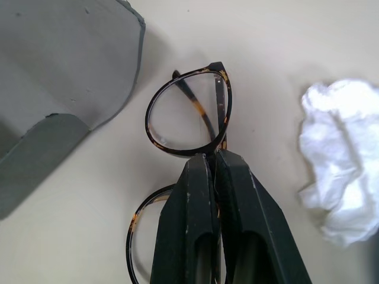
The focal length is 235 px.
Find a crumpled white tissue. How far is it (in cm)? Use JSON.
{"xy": [341, 153], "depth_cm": 14.2}
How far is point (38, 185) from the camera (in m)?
0.12
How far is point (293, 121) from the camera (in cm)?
14.8
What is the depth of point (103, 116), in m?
0.13
